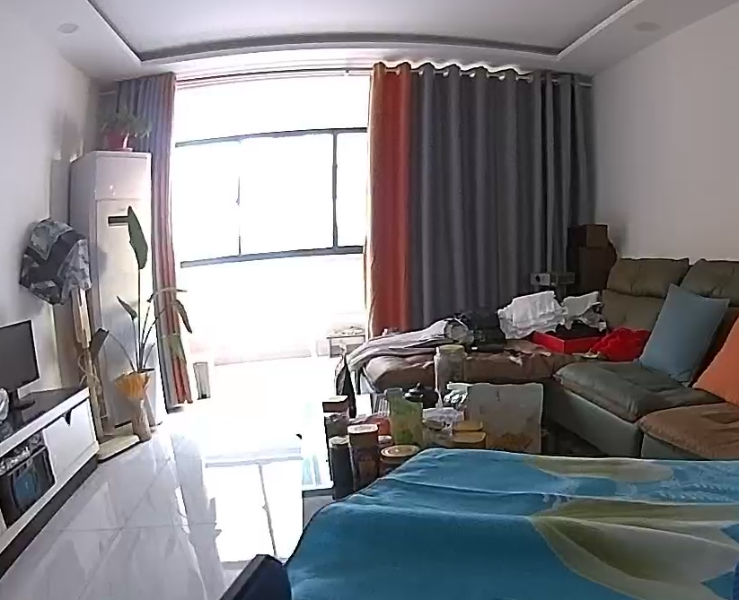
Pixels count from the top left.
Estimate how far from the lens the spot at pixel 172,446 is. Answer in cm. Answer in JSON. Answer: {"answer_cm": 285}
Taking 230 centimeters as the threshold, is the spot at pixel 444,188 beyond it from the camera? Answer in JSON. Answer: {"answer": true}
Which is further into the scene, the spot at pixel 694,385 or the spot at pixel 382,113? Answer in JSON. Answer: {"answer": "spot at pixel 382,113"}
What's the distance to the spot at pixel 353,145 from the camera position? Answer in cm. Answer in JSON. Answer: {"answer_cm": 392}
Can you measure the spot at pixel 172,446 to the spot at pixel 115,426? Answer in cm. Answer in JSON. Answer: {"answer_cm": 44}
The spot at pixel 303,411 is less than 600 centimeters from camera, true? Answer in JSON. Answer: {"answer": true}
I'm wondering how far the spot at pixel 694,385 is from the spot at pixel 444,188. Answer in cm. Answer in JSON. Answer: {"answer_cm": 226}
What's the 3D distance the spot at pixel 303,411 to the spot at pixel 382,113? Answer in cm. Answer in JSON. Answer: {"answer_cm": 200}
